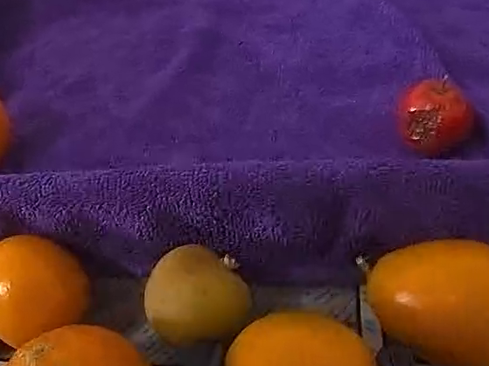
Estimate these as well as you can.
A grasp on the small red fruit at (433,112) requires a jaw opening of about 2.4 cm.
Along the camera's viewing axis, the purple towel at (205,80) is 20.4 cm out.
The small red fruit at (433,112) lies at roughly 16.0 cm from the camera.
